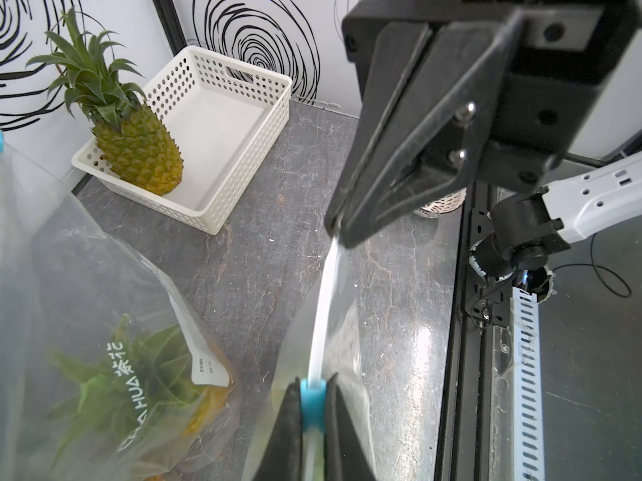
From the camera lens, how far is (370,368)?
15.63 inches

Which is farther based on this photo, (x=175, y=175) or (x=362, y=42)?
(x=175, y=175)

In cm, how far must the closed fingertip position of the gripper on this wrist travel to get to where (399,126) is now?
9.4

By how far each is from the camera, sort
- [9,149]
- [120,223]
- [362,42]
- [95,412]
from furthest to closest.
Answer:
[120,223] → [9,149] → [95,412] → [362,42]

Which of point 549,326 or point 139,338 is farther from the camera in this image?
point 549,326

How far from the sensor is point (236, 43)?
63.3 cm

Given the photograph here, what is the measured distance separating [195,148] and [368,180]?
55.4cm

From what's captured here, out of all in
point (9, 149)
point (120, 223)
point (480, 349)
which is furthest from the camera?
point (120, 223)

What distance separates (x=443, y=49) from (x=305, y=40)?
599 millimetres

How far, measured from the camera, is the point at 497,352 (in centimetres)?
41.4

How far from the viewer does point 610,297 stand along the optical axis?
1.523 ft

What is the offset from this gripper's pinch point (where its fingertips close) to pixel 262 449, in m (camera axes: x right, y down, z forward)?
(-0.072, 0.199, 0.244)

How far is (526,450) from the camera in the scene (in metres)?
0.363

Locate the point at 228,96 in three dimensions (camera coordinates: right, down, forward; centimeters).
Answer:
(-21.6, -31.3, 62.1)

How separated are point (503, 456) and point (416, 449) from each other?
0.114m

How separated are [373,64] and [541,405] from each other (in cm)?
49.2

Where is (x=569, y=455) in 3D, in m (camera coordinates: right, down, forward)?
(0.327, 0.266, 0.364)

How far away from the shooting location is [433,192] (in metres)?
0.125

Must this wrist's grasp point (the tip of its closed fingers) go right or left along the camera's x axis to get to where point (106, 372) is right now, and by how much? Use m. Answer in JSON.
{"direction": "left", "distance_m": 0.133}

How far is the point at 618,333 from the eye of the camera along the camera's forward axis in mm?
439

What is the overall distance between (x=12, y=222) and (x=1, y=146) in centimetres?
5.8

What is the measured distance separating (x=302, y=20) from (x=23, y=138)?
54.0cm

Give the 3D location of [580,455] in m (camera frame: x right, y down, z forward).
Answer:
(0.343, 0.266, 0.365)

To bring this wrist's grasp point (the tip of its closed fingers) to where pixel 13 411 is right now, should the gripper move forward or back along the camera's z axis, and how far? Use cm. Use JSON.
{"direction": "forward", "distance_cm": 2.3}

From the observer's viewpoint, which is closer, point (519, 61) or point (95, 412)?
point (519, 61)

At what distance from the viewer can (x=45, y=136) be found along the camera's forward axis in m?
0.456

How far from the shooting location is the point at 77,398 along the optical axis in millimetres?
145
